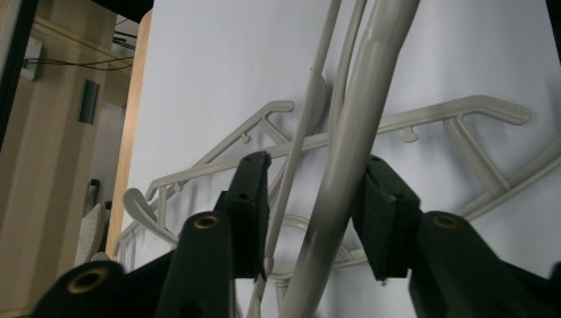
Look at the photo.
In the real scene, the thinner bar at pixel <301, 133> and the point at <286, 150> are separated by 2 cm, point to point.
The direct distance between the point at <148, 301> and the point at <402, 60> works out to 22 cm.
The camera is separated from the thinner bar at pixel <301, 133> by 23 cm.
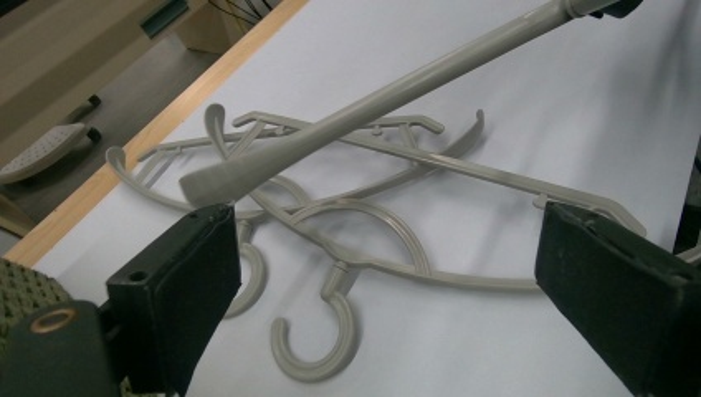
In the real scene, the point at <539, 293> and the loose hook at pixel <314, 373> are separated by 16 cm, point to point.
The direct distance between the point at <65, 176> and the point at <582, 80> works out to 189 cm.
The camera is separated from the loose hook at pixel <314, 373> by 24 cm.
